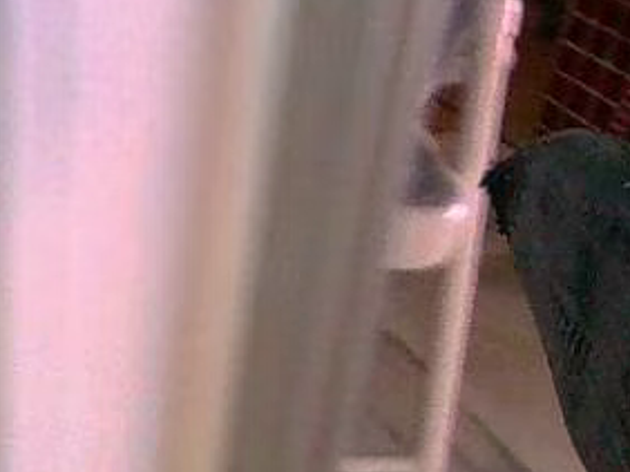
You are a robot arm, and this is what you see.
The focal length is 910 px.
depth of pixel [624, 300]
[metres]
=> 0.084
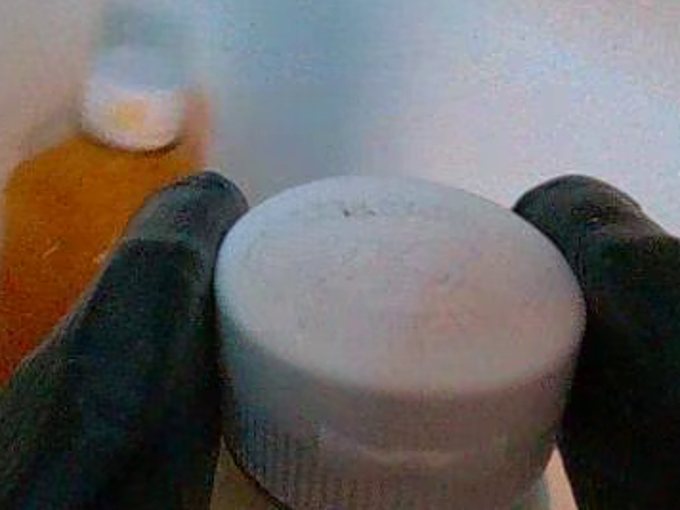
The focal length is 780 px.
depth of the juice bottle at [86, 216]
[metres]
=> 0.208
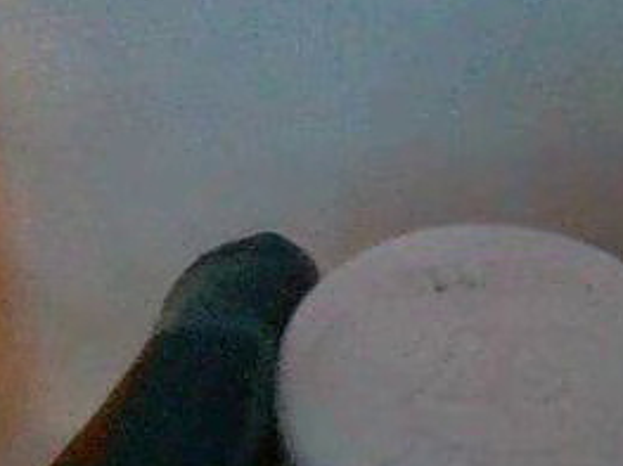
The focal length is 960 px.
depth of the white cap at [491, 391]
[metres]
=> 0.071
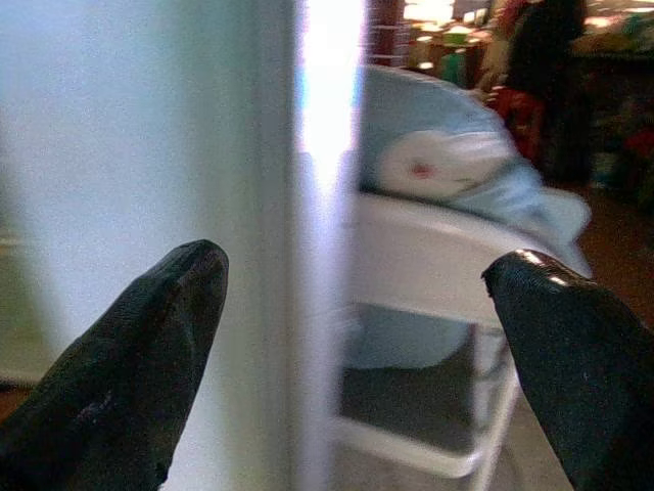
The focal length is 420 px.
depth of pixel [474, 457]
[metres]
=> 0.561
